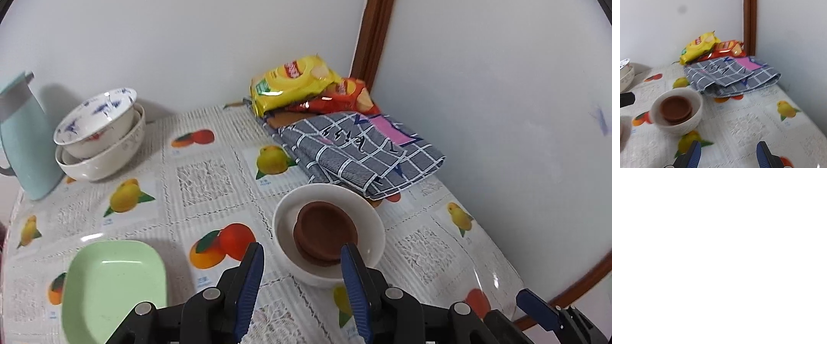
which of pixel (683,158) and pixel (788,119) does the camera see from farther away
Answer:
pixel (788,119)
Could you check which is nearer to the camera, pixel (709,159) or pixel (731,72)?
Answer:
pixel (709,159)
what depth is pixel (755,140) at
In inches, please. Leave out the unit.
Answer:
9.5
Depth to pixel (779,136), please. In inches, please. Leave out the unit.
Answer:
9.5
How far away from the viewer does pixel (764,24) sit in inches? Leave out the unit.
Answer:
22.4
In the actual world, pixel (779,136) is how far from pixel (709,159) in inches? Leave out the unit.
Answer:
6.0
